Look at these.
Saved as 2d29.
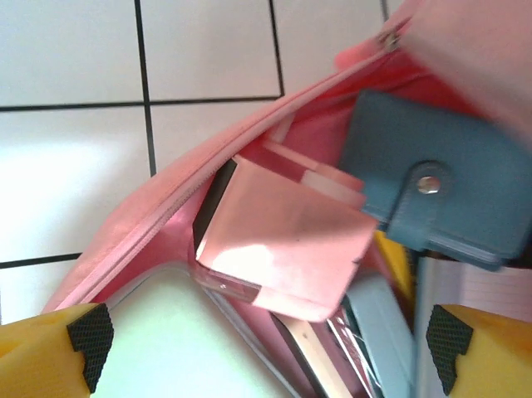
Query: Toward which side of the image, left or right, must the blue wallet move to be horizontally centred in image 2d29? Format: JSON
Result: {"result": "left"}
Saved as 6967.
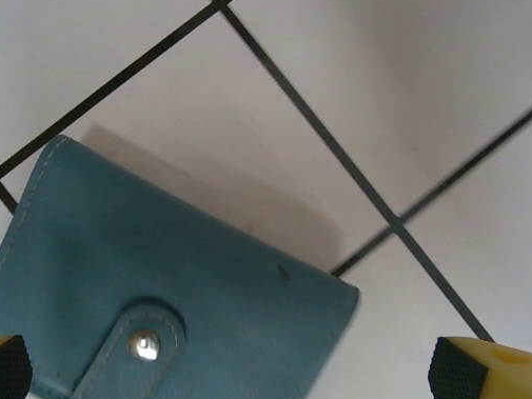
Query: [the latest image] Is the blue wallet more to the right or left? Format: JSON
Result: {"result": "left"}
